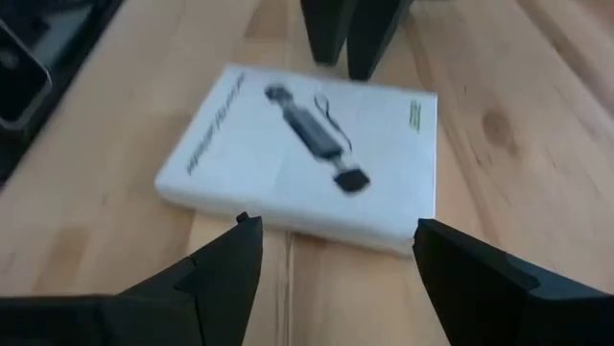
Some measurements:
Q1. I need to know which of the spot at (470, 86) and the spot at (107, 29) is farther from the camera.
A1. The spot at (107, 29) lies farther out.

Q2. Compute the depth difference, the spot at (260, 65) minus the spot at (534, 191).
A2. That's about 2.2 inches.

Q3. What is the distance between the camera and the spot at (69, 180)?
A3. Approximately 5.9 inches.

Q4. What is the direct line distance between the spot at (534, 191) and the spot at (260, 65)?
A4. Just about 6.7 inches.

